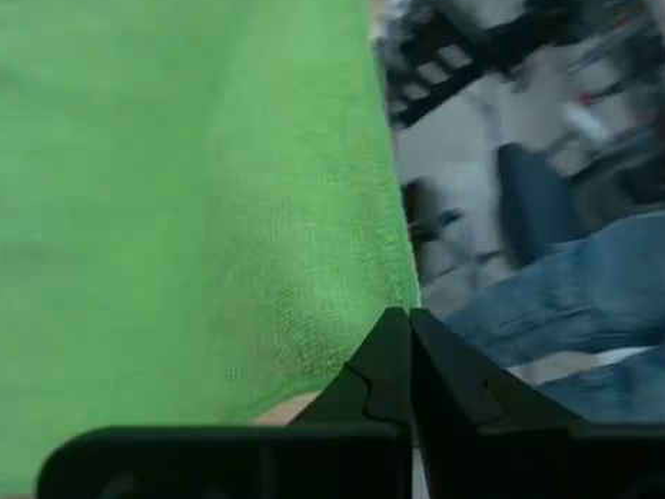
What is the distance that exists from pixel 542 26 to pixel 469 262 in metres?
1.215

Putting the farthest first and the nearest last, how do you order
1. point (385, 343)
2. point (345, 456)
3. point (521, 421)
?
point (385, 343), point (521, 421), point (345, 456)

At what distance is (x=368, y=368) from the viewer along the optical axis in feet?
0.243

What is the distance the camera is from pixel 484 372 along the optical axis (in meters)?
0.071

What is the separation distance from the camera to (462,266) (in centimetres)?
179.8

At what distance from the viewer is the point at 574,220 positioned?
158.9 centimetres

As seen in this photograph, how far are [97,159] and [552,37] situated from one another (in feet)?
2.243

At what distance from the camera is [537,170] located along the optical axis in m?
1.545

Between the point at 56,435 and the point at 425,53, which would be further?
the point at 425,53

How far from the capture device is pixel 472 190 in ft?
6.915

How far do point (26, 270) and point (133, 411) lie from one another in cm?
8.2

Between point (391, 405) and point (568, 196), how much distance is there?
1823mm

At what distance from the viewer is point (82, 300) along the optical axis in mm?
229

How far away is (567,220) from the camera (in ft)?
5.077

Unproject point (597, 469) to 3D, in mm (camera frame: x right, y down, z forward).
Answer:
(21, 17, 34)

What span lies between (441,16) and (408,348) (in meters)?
0.678

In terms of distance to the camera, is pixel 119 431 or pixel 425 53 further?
pixel 425 53

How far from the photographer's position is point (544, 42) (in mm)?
686

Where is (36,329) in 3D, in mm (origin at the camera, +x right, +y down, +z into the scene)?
(-132, 36, 215)

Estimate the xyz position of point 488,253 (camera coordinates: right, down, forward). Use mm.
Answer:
(618, 17, 1793)

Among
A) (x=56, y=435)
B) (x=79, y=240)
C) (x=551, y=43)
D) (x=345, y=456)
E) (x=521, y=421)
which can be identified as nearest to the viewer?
(x=345, y=456)

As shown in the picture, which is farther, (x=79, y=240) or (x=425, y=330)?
(x=79, y=240)

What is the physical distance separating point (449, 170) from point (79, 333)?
6.556 feet
